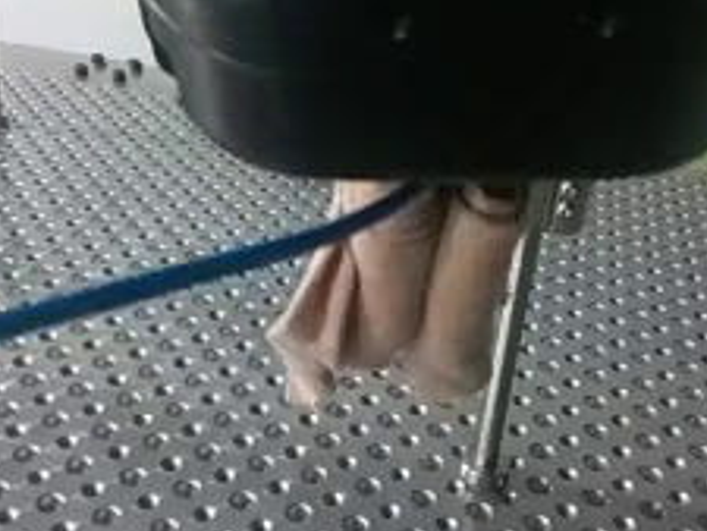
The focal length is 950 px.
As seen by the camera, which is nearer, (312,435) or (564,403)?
(312,435)

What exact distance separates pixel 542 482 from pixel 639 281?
7.11 inches

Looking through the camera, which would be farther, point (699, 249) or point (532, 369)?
point (699, 249)

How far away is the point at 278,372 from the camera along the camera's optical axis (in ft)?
1.308

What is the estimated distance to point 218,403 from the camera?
377 millimetres

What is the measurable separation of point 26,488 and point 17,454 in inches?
0.85

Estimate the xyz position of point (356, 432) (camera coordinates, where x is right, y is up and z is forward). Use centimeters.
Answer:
(0.1, -6.5, 37.3)

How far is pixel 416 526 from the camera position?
1.072 ft

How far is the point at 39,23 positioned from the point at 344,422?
1.017 meters

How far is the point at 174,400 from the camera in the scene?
378 millimetres

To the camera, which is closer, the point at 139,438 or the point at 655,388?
the point at 139,438

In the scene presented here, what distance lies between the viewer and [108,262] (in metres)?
0.470

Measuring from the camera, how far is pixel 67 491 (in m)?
0.328

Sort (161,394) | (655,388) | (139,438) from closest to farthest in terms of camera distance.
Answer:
(139,438), (161,394), (655,388)

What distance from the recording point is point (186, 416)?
369 mm

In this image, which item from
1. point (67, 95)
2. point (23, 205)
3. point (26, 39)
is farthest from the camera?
point (26, 39)

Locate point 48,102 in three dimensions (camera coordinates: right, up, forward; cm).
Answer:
(-20.7, 11.1, 65.4)

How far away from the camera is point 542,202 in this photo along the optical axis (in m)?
0.292

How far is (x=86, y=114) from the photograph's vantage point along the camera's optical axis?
2.101 feet

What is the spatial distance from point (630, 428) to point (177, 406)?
0.595 ft

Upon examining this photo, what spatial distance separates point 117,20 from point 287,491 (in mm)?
990

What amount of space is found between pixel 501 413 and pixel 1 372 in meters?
0.199

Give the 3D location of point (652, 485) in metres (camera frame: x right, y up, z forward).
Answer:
(0.111, -0.082, 0.355)
